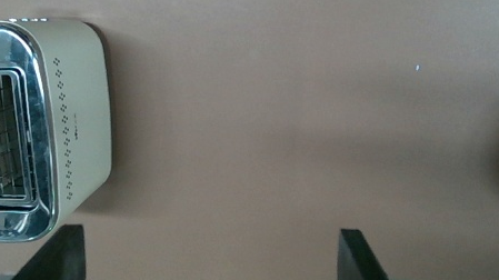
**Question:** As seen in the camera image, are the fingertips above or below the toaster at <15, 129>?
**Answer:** Below

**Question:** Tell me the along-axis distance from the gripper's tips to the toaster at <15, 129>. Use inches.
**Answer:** 13.0 in

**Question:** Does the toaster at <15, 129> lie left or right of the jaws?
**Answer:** Left

